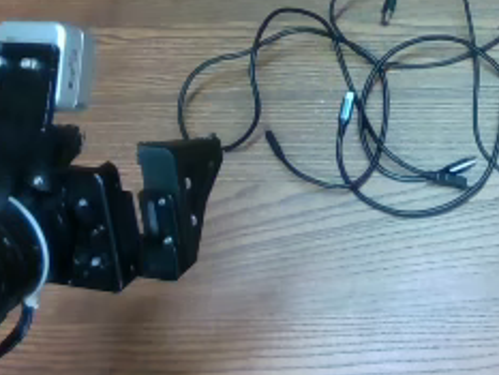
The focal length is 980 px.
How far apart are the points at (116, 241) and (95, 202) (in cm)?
2.1
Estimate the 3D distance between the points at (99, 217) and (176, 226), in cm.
3.6
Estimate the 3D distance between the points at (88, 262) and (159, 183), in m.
0.05
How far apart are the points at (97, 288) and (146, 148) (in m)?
0.07
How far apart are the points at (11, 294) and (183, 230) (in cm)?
8.2
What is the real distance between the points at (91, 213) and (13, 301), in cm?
5.0
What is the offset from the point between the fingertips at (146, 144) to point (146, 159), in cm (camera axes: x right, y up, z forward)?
2.2, 0.2, -9.2
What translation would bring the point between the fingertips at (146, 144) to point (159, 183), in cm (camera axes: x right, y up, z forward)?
2.8, -1.0, -9.1
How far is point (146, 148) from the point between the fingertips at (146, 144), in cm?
9.7
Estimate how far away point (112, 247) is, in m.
0.46
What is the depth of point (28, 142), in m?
0.49
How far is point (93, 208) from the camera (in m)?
0.46
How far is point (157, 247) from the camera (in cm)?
47.9
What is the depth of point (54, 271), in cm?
46.1
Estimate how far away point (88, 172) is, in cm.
45.3
